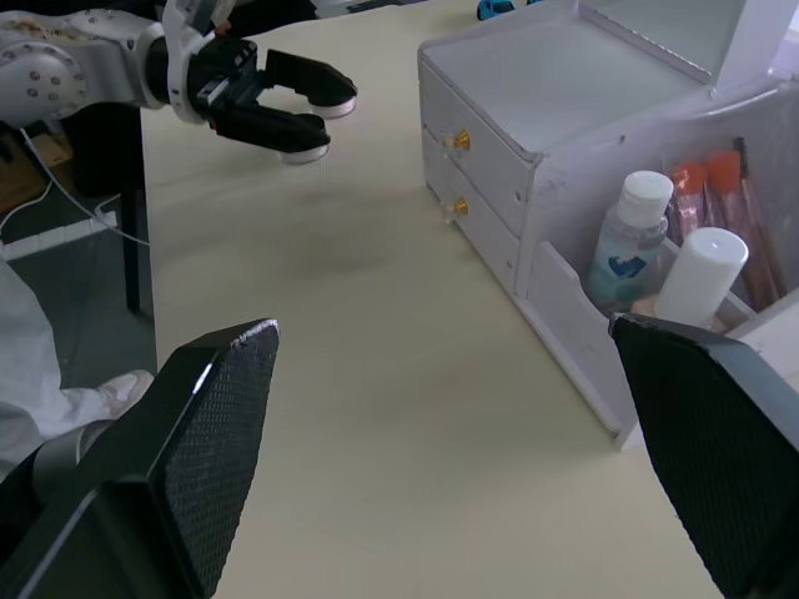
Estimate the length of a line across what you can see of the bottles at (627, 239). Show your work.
Physical size ≈ 3.3 cm
Edges: (601, 232), (663, 250)
Size in pixels = √((663 - 601)² + (250 - 232)²) = 65 px
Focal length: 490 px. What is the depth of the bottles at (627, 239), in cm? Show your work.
Depth = focal length × physical size / size in pixels = 490 × 3.3 / 65 = 24.9 cm
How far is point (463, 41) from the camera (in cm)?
38.3
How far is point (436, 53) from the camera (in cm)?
37.5
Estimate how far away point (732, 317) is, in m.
0.25
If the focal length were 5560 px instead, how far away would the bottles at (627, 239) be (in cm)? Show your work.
Depth = focal length × physical size / size in pixels = 5560 × 3.3 / 65 = 282.3 cm
